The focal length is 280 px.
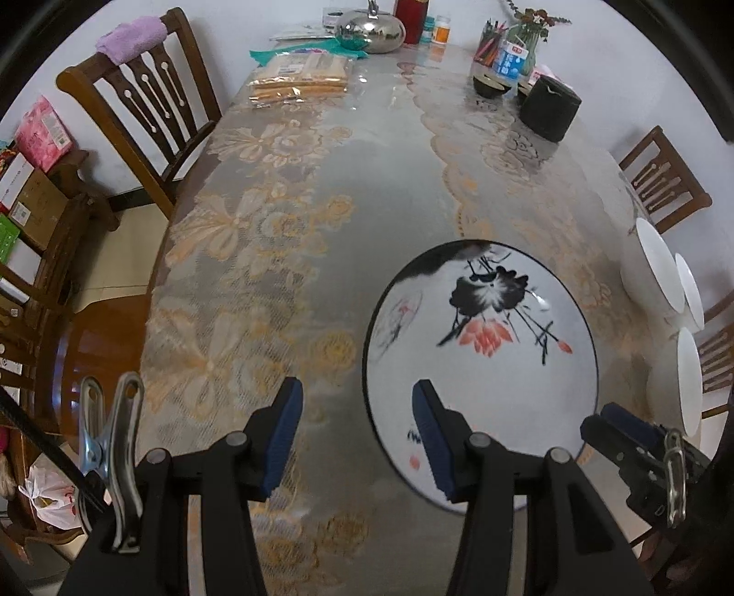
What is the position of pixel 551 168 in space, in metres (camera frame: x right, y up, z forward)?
(0.281, 0.209, 0.292)

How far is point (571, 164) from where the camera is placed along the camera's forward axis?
1.023 feet

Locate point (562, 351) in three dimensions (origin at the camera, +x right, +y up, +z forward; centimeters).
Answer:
(16.2, -3.0, 17.5)

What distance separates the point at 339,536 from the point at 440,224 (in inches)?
9.69

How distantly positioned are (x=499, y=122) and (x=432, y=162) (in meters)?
0.211

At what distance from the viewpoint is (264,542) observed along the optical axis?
0.128 metres

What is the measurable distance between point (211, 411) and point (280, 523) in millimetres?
85

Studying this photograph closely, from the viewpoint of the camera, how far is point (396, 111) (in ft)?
0.961

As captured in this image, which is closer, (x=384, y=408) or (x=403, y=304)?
(x=384, y=408)

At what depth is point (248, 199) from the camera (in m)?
0.219

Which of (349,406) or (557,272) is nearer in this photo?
(349,406)

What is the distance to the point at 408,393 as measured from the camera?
0.509ft

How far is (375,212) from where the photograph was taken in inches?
8.74

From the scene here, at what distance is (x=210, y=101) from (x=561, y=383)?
1.004 meters

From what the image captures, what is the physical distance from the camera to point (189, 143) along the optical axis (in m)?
0.594

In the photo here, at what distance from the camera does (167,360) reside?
165mm

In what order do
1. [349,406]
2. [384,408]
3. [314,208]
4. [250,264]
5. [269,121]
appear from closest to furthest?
1. [384,408]
2. [349,406]
3. [250,264]
4. [314,208]
5. [269,121]

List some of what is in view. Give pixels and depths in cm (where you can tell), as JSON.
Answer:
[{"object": "white plate", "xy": [486, 366], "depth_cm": 17.6}, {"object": "lace-covered table", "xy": [275, 239]}, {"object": "steel kettle", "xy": [371, 30]}, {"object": "black cylinder", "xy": [548, 107], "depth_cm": 27.8}, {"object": "red canister", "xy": [410, 18]}]
